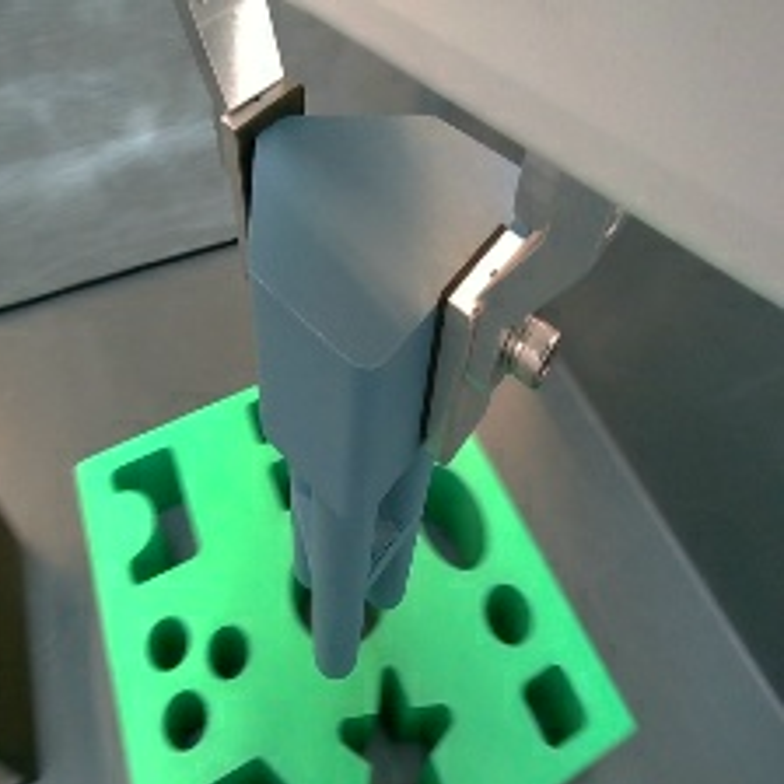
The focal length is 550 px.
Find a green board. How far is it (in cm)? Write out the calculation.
Position in the image: (484, 663)
Endpoints: (112, 682), (566, 599)
Apparent span = sqrt((566 - 112)^2 + (682 - 599)^2) = 462 px
Physical span: about 24.0 cm
Depth = focal length * physical span / apparent span = 550 * 24.0 / 462 = 28.6 cm
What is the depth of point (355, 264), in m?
0.12
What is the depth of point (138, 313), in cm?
45.2
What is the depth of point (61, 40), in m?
0.43
